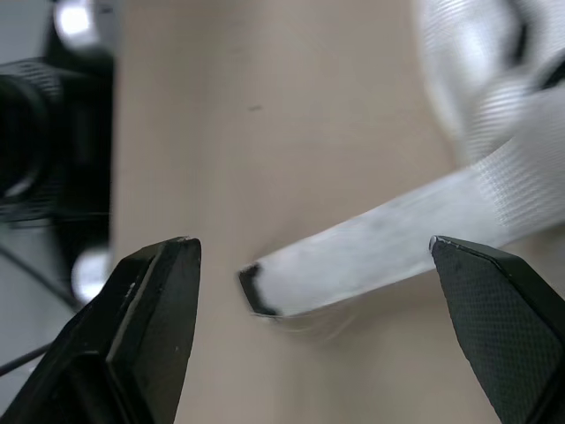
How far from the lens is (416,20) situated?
0.144 meters

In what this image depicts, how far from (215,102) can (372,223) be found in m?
0.091

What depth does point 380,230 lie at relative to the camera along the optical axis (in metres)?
0.130

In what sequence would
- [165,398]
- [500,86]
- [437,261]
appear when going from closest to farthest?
[165,398]
[437,261]
[500,86]

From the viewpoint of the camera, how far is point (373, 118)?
14.8 centimetres

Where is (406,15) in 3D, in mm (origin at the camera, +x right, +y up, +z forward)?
(54, 86, 146)

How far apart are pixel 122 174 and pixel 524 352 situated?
0.558 feet

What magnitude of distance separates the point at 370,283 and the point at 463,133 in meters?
0.071

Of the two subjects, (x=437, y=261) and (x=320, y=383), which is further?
(x=320, y=383)

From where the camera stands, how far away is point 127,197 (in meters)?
0.169

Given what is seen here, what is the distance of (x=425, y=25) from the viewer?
0.142 metres

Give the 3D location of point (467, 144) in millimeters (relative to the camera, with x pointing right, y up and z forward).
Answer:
(74, 28, 135)

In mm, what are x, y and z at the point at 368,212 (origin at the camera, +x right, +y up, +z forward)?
(34, 1, 135)

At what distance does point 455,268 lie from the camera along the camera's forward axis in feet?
0.296

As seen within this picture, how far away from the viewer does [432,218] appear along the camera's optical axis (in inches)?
4.98

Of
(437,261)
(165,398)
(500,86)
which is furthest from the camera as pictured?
(500,86)

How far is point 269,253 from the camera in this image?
0.151m

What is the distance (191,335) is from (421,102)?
4.98 inches

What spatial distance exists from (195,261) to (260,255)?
2.31 inches

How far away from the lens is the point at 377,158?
0.477 ft

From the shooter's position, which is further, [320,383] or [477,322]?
[320,383]

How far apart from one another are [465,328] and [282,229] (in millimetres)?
83

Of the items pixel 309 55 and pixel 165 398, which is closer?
pixel 165 398
